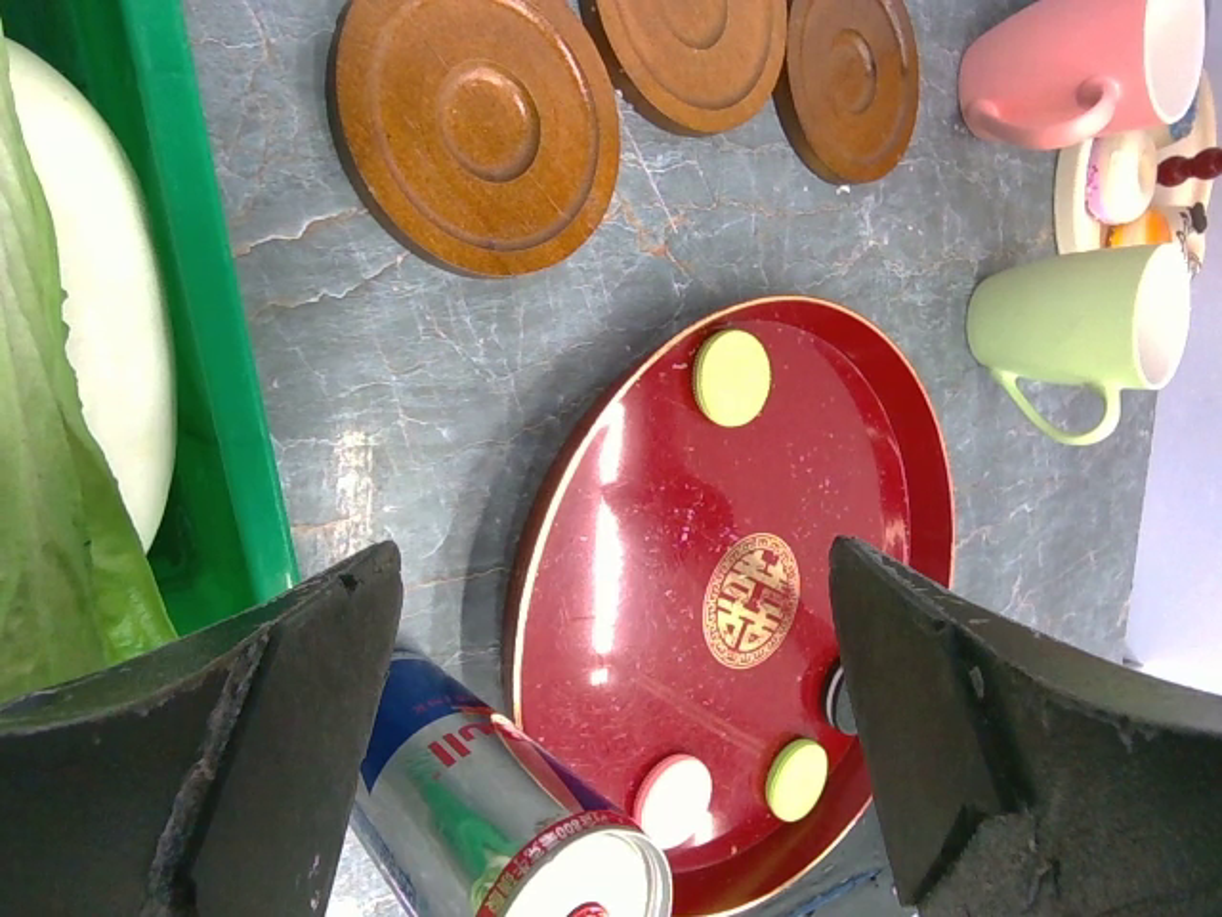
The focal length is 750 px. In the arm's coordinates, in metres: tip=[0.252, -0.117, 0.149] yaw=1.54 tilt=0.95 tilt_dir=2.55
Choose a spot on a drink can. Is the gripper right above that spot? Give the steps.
Drink can: pixel (472, 822)
Where the gripper would land: (375, 484)
Error right in the picture ~ -0.016 m (measured in the arm's xy plane; from this camera angle, the point appears right of the landing spot)
Error up in the picture ~ -0.067 m
Picture right, in the arm's axes = (cos(yaw), sin(yaw)) = (cos(1.54), sin(1.54)) = (0.031, 1.000)
Picture up, in the arm's axes = (-sin(yaw), cos(yaw)) = (-1.000, 0.031)
Move = error right * picture right + error up * picture up = -0.016 * (0.031, 1.000) + (-0.067) * (-1.000, 0.031) = (0.067, -0.018) m
Goal = tip + move = (0.252, -0.117) + (0.067, -0.018) = (0.319, -0.135) m
Distance to move = sqrt(0.067**2 + (-0.018)**2) = 0.069 m
Lined up (within 0.02 m)? 0.069 >= 0.02, so no
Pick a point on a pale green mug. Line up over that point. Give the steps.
Pale green mug: pixel (1096, 319)
Where the gripper would land: (375, 484)
Error right in the picture ~ 0.375 m
Error up in the picture ~ 0.072 m
Picture right, in the arm's axes = (cos(yaw), sin(yaw)) = (cos(1.54), sin(1.54)) = (0.031, 1.000)
Picture up, in the arm's axes = (-sin(yaw), cos(yaw)) = (-1.000, 0.031)
Move = error right * picture right + error up * picture up = 0.375 * (0.031, 1.000) + 0.072 * (-1.000, 0.031) = (-0.060, 0.377) m
Goal = tip + move = (0.252, -0.117) + (-0.060, 0.377) = (0.192, 0.260) m
Distance to move = sqrt((-0.060)**2 + 0.377**2) = 0.382 m
Lined up already (within 0.02 m)? 0.382 >= 0.02, so no
